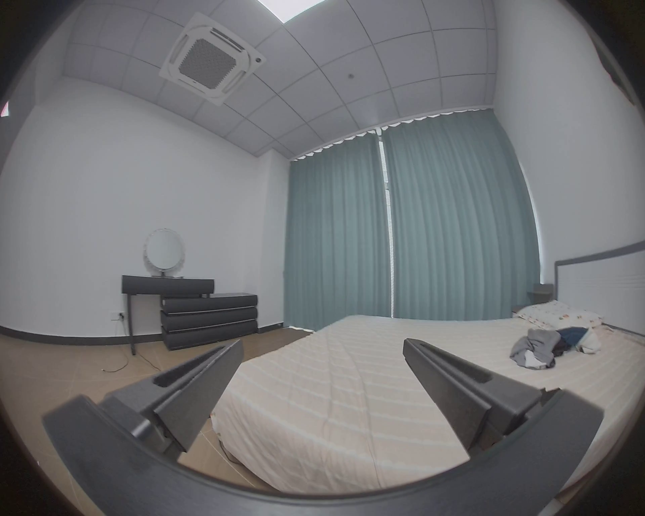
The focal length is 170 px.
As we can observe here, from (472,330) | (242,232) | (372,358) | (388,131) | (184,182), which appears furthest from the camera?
(242,232)

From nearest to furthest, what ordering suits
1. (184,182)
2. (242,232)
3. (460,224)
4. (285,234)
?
(460,224)
(184,182)
(242,232)
(285,234)

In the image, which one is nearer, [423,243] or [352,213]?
[423,243]

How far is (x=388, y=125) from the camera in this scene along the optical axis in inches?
79.10

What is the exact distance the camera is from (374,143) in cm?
210.9

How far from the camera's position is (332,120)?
2015 mm

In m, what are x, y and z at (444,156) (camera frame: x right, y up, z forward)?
(1.458, 1.211, 1.620)

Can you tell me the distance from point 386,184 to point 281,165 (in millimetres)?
1839

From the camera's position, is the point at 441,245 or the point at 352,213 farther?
the point at 352,213

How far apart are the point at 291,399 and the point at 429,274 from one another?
176.4 centimetres

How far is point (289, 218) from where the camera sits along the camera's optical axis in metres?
2.792

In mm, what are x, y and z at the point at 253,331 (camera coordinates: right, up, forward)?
(-939, -998, 2194)

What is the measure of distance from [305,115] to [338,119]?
1.497 ft

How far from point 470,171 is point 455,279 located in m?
1.239

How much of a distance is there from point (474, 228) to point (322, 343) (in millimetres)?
1842

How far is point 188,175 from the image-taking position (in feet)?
5.913

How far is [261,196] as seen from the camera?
8.283 feet

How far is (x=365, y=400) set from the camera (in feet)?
1.430

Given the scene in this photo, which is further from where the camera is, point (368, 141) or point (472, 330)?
point (368, 141)

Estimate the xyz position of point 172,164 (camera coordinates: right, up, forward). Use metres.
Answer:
(-1.887, 1.194, 1.606)

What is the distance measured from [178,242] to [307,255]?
170.8 cm

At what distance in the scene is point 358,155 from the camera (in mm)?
2233

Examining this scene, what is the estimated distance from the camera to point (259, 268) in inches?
92.59
